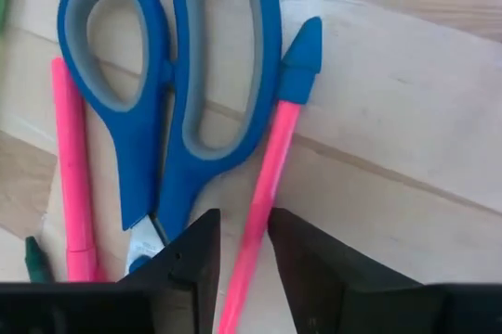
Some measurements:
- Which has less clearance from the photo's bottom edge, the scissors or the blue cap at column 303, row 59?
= the scissors
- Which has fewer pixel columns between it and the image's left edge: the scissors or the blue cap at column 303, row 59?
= the scissors
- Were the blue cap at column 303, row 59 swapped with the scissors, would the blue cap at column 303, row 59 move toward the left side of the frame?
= yes
